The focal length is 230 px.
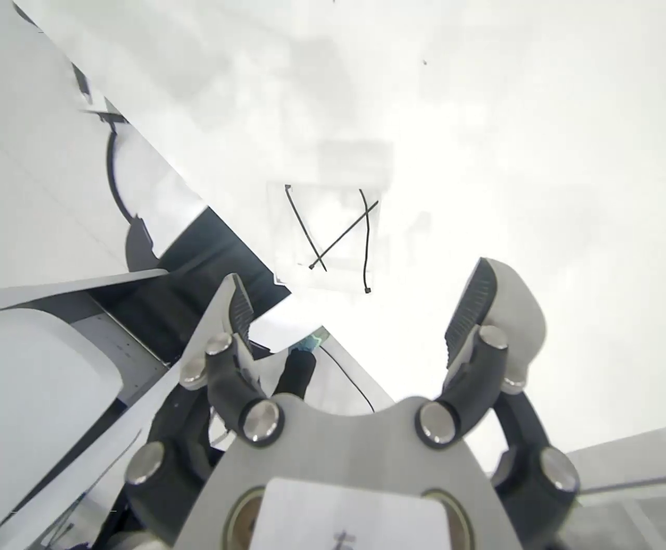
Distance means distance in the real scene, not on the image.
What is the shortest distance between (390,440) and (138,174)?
4.457 feet

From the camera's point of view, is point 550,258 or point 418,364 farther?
point 418,364

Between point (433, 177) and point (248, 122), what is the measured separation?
0.174 m

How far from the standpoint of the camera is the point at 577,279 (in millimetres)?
213

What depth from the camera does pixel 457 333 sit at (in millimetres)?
89

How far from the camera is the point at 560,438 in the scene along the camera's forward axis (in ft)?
0.904

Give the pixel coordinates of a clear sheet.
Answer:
(344, 266)

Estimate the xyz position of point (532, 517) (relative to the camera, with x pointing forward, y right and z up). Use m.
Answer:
(0.050, 0.039, -0.057)

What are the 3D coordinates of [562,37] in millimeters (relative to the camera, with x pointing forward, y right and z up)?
(159, 144, 151)

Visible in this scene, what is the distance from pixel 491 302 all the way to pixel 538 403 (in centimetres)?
29.1

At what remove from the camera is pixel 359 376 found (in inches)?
46.66

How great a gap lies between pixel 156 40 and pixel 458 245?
32.1 centimetres

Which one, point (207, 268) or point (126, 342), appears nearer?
point (126, 342)

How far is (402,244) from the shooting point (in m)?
0.228

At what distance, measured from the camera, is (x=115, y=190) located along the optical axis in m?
1.029

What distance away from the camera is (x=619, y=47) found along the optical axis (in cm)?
15.6

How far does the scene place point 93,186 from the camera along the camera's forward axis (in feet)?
3.435
